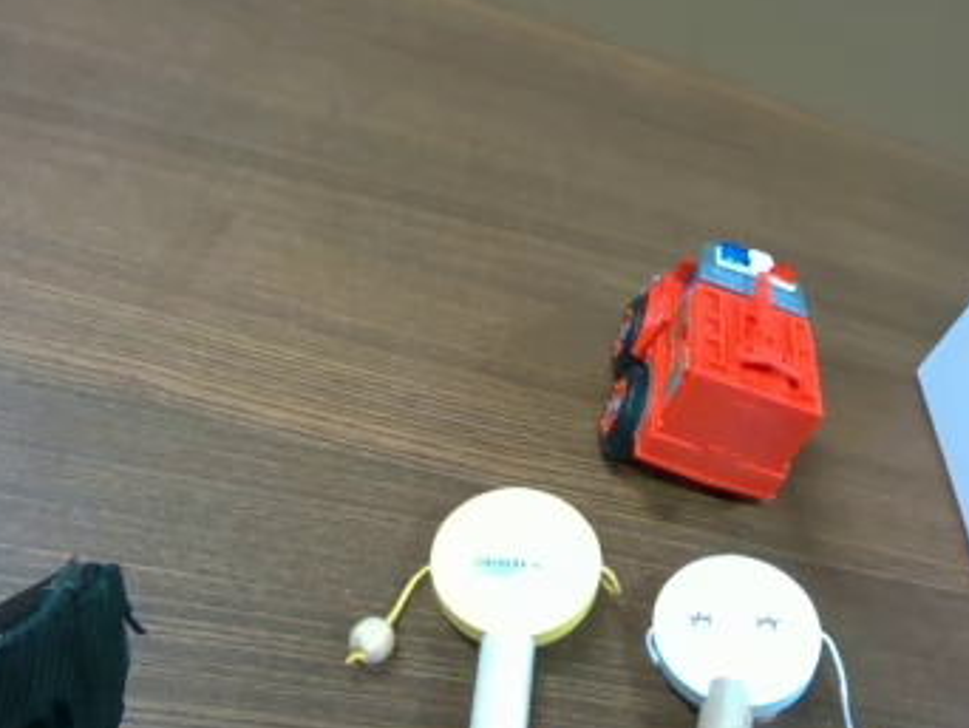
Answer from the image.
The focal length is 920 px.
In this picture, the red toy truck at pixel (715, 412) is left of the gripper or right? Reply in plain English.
For the red toy truck at pixel (715, 412), it's right.
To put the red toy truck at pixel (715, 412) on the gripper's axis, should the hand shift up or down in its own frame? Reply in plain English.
In the gripper frame, pointing straight at the red toy truck at pixel (715, 412) requires the gripper to move down.
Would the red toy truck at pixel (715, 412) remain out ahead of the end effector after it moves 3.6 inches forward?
yes
